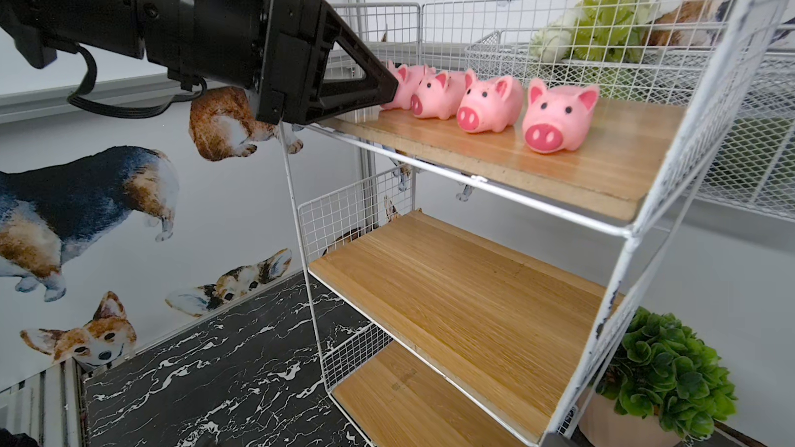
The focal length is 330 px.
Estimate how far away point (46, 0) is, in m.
0.144
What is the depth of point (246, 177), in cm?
71.1
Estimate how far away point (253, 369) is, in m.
0.600
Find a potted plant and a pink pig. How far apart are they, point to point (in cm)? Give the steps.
Potted plant: pixel (669, 387), depth ≈ 34.1 cm
Pink pig: pixel (557, 122), depth ≈ 16.5 cm
Difference across the image ≈ 27.8 cm
Depth difference = 34.1 - 16.5 = 17.6 cm
Total distance = √(difference across the image² + depth difference²) = √(27.8² + 17.6²) = 32.9 cm
